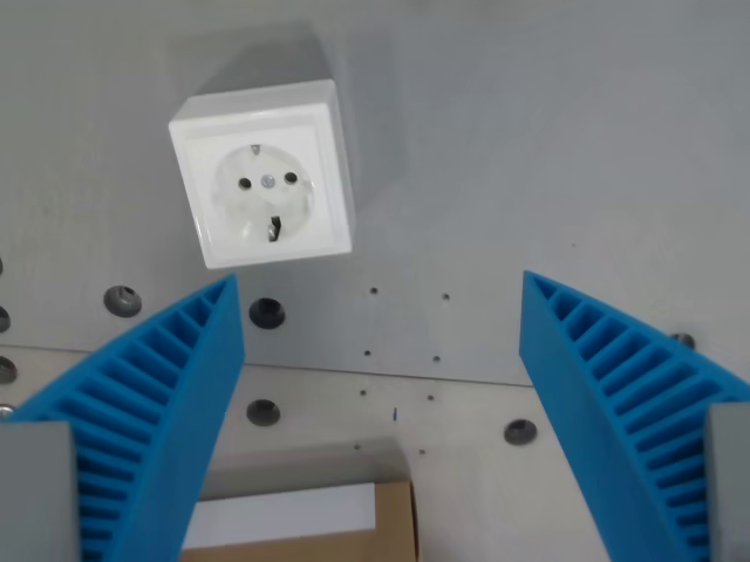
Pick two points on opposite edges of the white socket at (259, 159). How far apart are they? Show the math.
Real span ~ 7.1 cm
Opposite edges: (251, 91), (273, 260)
Apparent span = sqrt((273 - 251)**2 + (260 - 91)**2) = 170 px
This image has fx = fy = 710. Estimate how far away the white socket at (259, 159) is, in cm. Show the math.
Depth = focal length * real span / apparent span = 710 * 7.1 / 170 = 29.7 cm
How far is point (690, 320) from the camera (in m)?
0.361
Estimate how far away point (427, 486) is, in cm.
40.6
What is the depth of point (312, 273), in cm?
34.6
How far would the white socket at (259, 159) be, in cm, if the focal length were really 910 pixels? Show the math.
Depth = focal length * real span / apparent span = 910 * 7.1 / 170 = 38.0 cm
